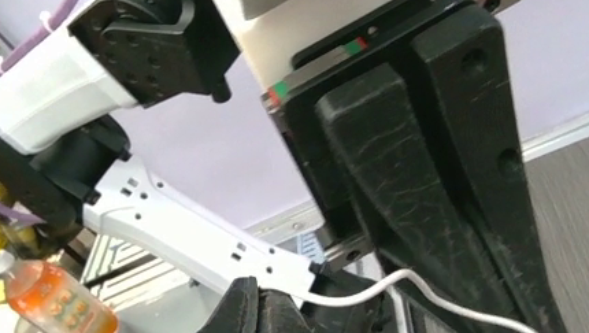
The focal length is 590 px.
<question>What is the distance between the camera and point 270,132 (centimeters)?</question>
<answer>76.6cm</answer>
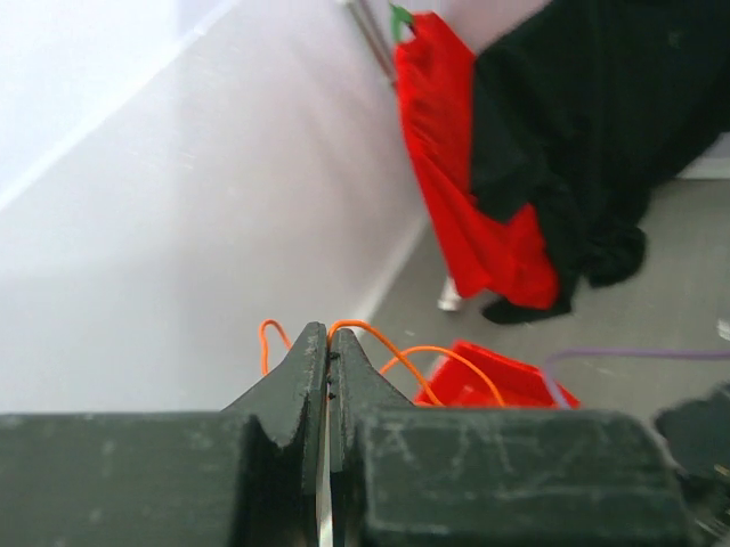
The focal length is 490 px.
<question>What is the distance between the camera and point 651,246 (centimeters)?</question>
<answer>79.2cm</answer>
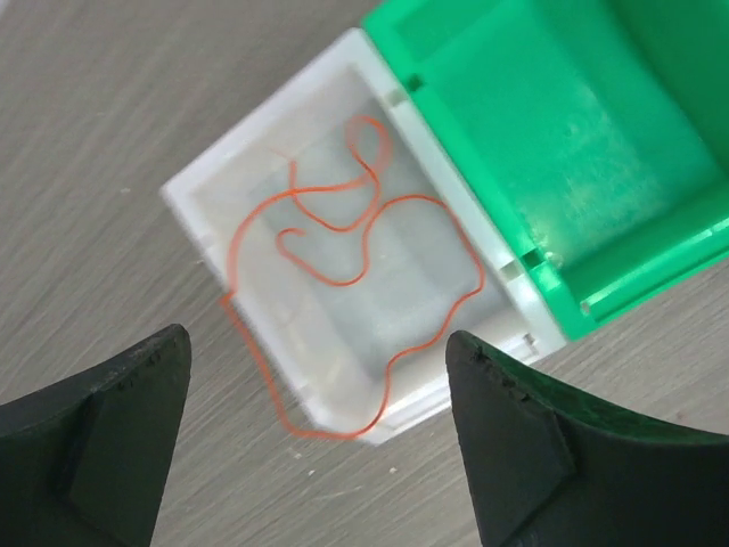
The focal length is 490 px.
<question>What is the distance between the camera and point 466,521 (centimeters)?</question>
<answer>32.0cm</answer>
